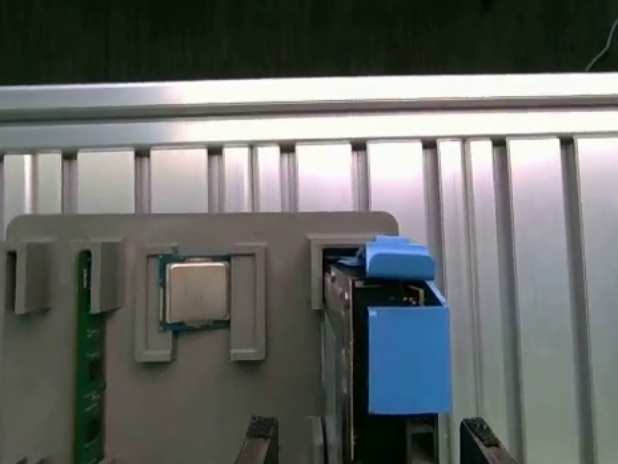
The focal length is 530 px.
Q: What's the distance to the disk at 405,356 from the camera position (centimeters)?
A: 12.9 cm.
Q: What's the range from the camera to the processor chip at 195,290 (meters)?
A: 0.270 m.
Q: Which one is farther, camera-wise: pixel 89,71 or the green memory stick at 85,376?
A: Pixel 89,71 is further.
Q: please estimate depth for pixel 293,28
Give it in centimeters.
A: Pixel 293,28 sits about 112.0 cm away.
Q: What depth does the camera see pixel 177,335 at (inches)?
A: 11.0 in, roughly.
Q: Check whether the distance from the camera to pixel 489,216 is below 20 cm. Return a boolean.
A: false
